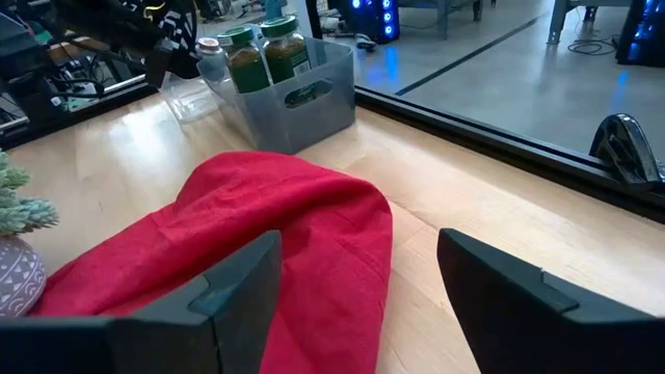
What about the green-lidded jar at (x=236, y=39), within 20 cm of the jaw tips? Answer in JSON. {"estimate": false}
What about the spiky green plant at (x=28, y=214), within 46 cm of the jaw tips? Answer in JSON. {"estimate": true}
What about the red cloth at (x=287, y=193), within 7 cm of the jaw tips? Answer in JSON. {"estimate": false}
